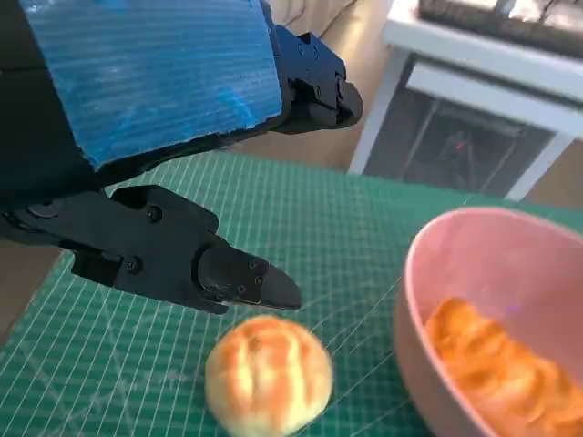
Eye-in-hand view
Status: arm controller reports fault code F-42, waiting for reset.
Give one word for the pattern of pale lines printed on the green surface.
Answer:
grid
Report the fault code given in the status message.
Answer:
F-42
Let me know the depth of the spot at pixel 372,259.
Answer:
Around 34.6 centimetres.
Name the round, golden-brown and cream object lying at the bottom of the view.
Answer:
a bread bun
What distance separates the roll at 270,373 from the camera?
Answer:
Around 20.7 centimetres.
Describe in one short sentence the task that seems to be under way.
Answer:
The gripper seems to be picking up bread and putting it in a pink container.
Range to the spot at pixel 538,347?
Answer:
Around 28.8 centimetres.
